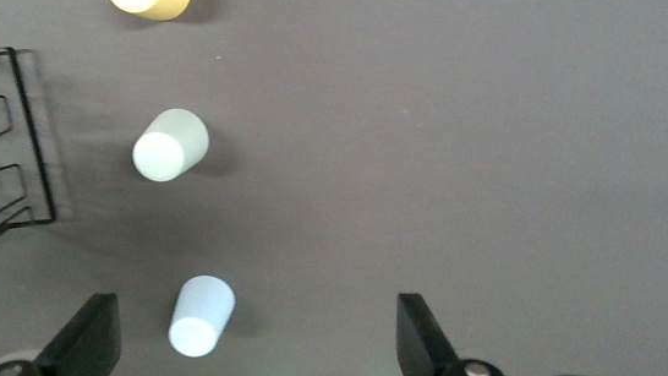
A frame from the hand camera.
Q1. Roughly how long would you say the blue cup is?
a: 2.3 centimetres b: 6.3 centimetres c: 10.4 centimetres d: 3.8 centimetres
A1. c

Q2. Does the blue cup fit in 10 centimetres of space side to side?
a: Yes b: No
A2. a

